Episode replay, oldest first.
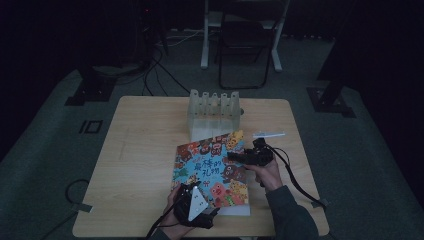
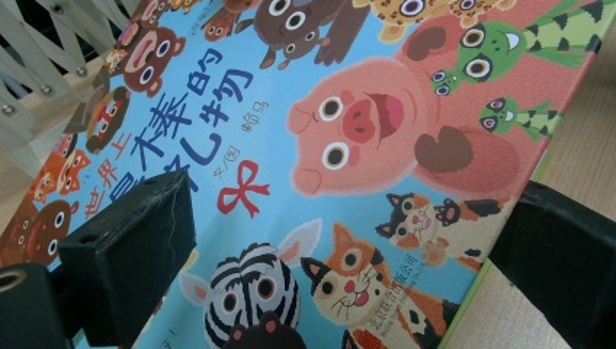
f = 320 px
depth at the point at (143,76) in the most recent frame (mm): 188
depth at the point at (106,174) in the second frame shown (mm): 177
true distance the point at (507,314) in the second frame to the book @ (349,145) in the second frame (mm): 108
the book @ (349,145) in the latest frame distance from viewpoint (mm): 110
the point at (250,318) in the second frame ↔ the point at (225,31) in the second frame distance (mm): 136
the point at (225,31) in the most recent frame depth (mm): 162
